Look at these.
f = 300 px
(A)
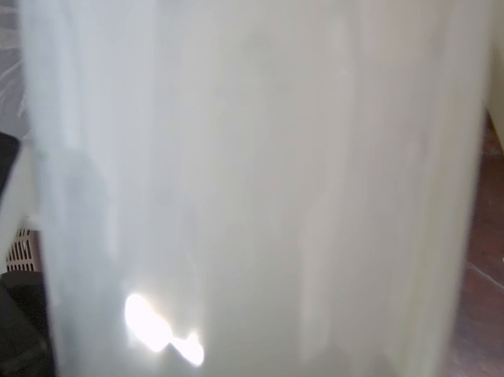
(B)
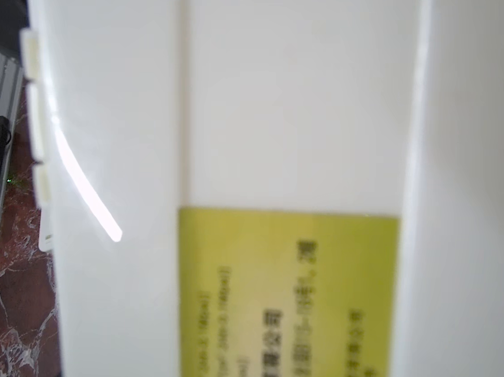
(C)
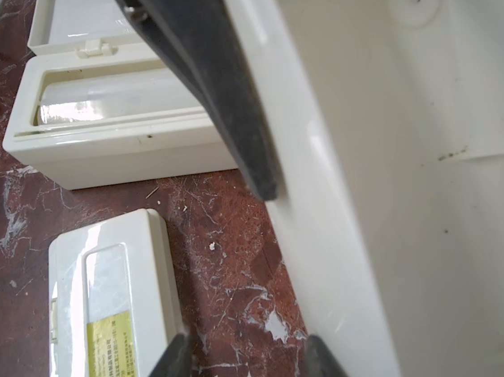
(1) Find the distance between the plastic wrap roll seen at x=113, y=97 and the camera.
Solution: approximately 0.236 meters
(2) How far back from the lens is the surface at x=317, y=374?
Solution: approximately 0.080 meters
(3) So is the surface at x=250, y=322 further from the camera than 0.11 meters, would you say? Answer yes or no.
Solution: yes
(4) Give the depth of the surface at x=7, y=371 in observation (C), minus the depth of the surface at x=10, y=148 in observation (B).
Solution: -0.239 meters
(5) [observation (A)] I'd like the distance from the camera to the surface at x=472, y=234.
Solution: approximately 0.148 meters
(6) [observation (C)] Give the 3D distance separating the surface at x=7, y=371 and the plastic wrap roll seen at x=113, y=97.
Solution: approximately 0.211 meters
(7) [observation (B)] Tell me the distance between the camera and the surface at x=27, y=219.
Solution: approximately 0.409 meters
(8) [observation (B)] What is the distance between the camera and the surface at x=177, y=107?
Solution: approximately 0.050 meters
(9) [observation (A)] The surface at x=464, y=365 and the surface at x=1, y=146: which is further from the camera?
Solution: the surface at x=464, y=365
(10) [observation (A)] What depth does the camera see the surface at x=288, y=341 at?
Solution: approximately 0.077 meters
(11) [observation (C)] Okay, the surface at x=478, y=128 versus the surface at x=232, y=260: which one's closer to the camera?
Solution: the surface at x=478, y=128
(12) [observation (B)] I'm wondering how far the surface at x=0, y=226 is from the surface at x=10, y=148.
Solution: approximately 0.124 meters
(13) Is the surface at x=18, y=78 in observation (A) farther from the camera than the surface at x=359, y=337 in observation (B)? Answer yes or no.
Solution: yes
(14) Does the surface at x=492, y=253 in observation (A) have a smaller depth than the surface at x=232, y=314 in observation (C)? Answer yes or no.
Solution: yes
